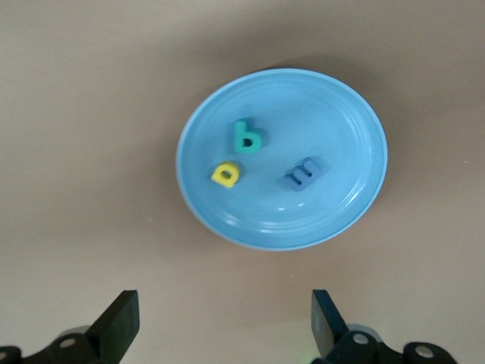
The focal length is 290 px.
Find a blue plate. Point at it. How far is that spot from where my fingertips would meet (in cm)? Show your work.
Where the fingertips would meet: at (226, 296), depth ≈ 16.4 cm
Blue plate: at (348, 121), depth ≈ 26.2 cm
Forward = object depth - fingertip depth = 26.2 - 16.4 = 9.8 cm
Right of the fingertips ≈ 10.3 cm
Down from the fingertips ≈ -11.9 cm
Straight-line distance = √(forward² + right² + down²) = √(9.8² + 10.3² + (-11.9)²) = 18.5 cm
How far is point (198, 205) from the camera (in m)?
0.302
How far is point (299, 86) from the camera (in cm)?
24.5
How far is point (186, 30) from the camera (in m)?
0.233
